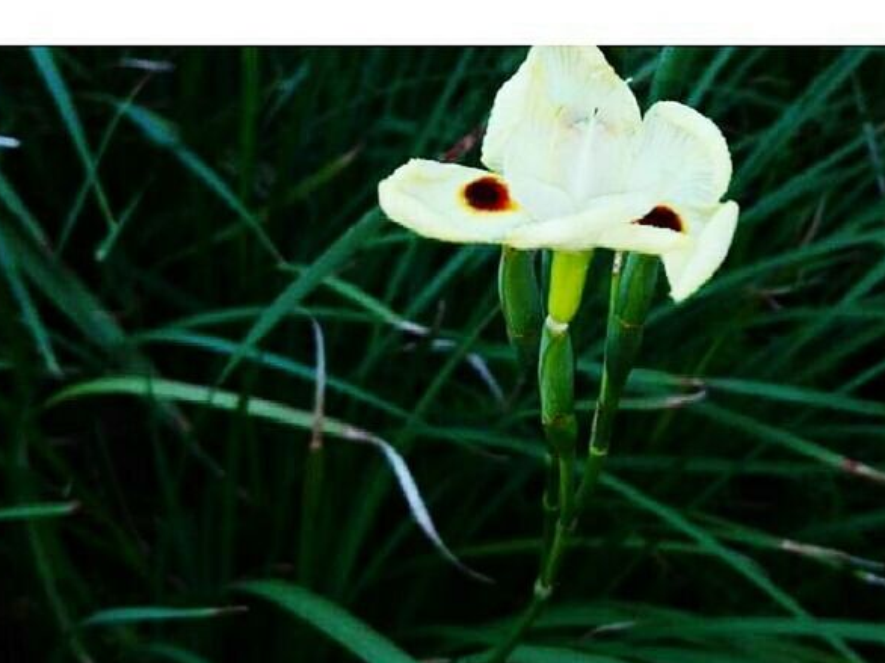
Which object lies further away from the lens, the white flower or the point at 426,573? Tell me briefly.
The farther one is the point at 426,573.
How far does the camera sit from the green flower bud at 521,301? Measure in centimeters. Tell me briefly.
45.6 cm or so.
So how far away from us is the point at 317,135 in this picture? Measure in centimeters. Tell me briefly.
Somewhere near 66.2 cm.
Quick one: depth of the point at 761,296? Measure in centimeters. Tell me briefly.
62.6 cm.
